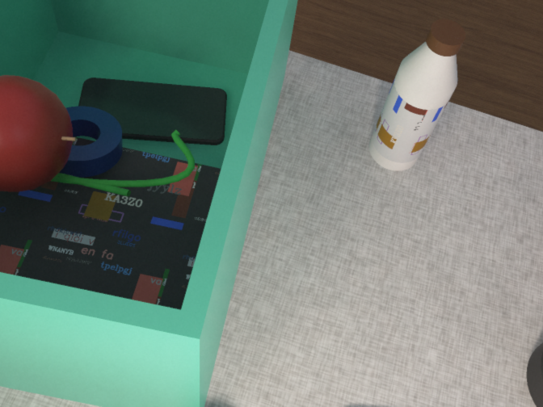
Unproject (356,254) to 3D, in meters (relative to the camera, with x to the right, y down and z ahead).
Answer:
(0.081, 0.049, 0.587)

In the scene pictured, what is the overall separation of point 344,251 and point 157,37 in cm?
29.9

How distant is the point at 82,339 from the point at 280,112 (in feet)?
1.242

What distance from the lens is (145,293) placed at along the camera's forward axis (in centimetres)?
48.1

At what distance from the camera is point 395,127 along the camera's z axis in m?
0.588

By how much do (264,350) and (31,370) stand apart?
187 millimetres

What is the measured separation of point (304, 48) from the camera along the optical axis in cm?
196.8

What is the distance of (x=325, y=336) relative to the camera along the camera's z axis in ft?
1.784

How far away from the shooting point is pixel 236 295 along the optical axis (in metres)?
0.555

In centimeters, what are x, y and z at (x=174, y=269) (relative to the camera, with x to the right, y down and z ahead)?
(-7.6, 5.2, 49.4)

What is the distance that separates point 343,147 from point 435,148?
101 mm

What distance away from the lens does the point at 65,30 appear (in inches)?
26.80

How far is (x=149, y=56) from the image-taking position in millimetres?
680

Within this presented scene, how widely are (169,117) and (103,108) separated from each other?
0.065 m

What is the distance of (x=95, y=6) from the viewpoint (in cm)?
64.3

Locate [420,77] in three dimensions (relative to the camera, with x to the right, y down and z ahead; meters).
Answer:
(0.129, -0.109, 0.532)

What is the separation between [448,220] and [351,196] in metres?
0.101

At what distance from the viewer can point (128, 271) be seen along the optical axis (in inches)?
19.25
